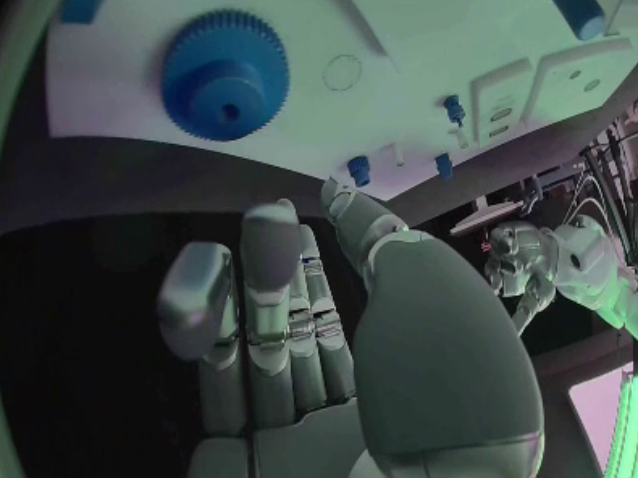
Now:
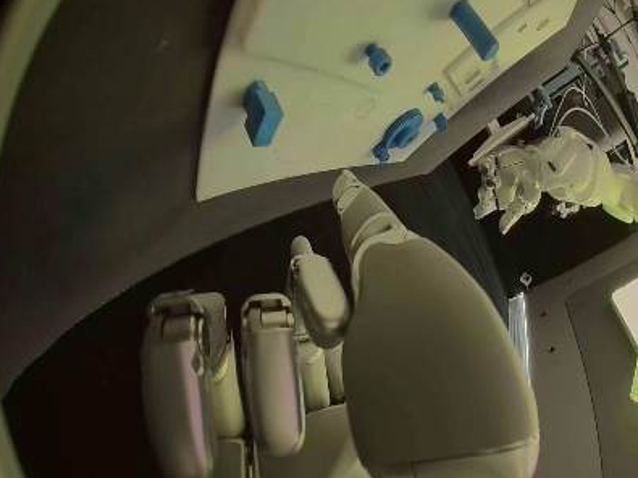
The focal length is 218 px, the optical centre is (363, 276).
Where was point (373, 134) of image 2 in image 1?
[353, 136]
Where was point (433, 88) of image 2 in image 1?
[451, 102]
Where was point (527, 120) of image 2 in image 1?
[514, 206]
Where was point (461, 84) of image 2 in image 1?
[484, 119]
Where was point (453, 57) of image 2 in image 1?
[490, 67]
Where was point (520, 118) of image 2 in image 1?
[508, 202]
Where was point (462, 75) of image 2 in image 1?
[492, 102]
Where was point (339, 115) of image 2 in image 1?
[298, 61]
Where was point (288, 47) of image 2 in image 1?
out of view
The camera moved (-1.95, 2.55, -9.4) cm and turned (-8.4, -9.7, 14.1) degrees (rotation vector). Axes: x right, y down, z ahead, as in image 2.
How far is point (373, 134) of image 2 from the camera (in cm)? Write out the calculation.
Same point in image 1: (353, 136)
Lens distortion: too large to triangulate
Estimated depth ≈ 24.8 cm
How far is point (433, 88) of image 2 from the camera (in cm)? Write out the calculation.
Same point in image 1: (451, 102)
Lens distortion: too large to triangulate
Estimated depth ≈ 20.9 cm
